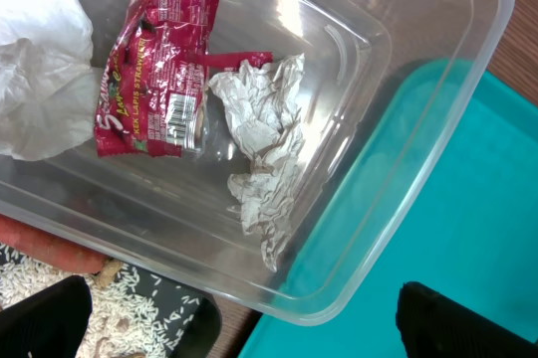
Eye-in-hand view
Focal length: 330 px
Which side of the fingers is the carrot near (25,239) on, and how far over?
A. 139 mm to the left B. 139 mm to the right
A
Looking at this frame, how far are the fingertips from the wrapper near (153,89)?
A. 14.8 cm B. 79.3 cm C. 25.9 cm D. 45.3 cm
A
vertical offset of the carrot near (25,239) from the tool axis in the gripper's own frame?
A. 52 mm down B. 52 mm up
A
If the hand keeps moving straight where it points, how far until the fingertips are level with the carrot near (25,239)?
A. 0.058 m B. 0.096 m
B
